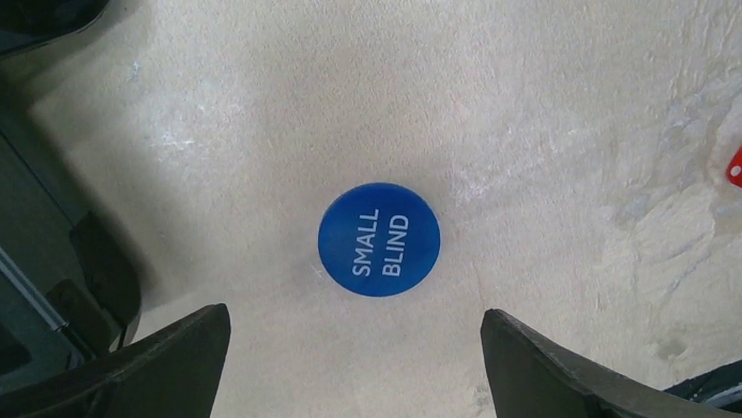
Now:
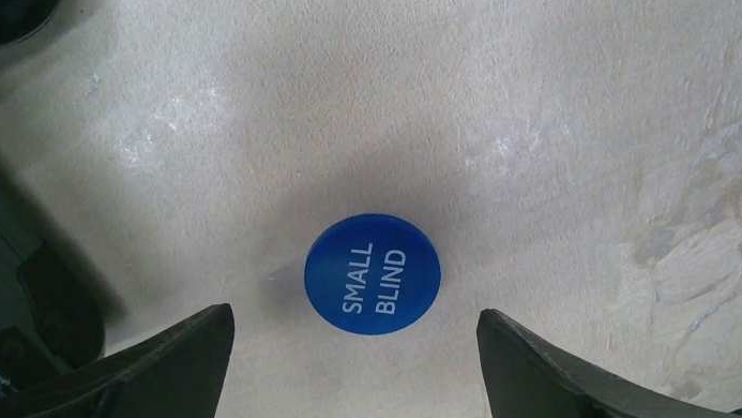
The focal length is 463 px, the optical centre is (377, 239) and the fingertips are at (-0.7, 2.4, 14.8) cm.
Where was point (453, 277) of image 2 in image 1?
[452, 240]
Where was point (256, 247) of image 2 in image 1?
[274, 216]
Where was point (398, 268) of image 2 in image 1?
[401, 232]
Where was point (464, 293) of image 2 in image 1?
[462, 255]
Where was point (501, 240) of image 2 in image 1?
[494, 205]
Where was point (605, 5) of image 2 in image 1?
out of view
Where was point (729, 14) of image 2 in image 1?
out of view
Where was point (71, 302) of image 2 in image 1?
[113, 265]
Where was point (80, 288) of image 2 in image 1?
[120, 254]
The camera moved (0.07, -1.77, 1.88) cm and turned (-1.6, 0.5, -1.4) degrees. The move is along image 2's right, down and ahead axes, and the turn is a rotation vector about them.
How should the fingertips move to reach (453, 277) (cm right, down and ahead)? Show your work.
Same point in image 1: (452, 240)
Lens distortion: small
Corrected for the turn = (452, 240) rotated by (1.6, -0.5, 1.4) degrees = (448, 229)
Shift in y = 229 - 277 = -48 px
Pixels from centre = 229 - 239 = -10 px
Depth = (focal length · move down - pixels from centre · move ahead) / shift = (463 · (-1.77) - (-10) · 1.88) / (-48) = (-819.51 - (-18.8)) / (-48) = -800.71 / (-48) = 16.7 cm
Right of the camera = (x - centre x) · depth / focal length = (453 - 377) · 16.7 / 463 = 2.7 cm
Down from the camera = (y - centre y) · depth / focal length = (277 - 239) · 16.7 / 463 = 1.4 cm
From the fingertips = (right, down, depth) - fingertips = (2.7, 1.4, 16.7) - (-0.7, 2.4, 14.8) = (3.4, -1.0, 1.9) cm
Between the fingers? no
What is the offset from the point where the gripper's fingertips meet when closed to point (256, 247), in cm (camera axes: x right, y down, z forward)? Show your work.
Same point in image 1: (274, 216)
Lens distortion: small
Corrected for the turn = (274, 216) rotated by (1.6, -0.5, 1.4) degrees = (270, 200)
Shift in y = 200 - 247 = -47 px
Pixels from centre = 200 - 239 = -39 px
Depth = (focal length · move down - pixels from centre · move ahead) / shift = (463 · (-1.77) - (-39) · 1.88) / (-47) = (-819.51 - (-73.32)) / (-47) = -746.19 / (-47) = 15.9 cm
Right of the camera = (x - centre x) · depth / focal length = (256 - 377) · 15.9 / 463 = -4.2 cm
Down from the camera = (y - centre y) · depth / focal length = (247 - 239) · 15.9 / 463 = 0.3 cm
From the fingertips = (right, down, depth) - fingertips = (-4.2, 0.3, 15.9) - (-0.7, 2.4, 14.8) = (-3.5, -2.1, 1.1) cm
Between the fingers? no
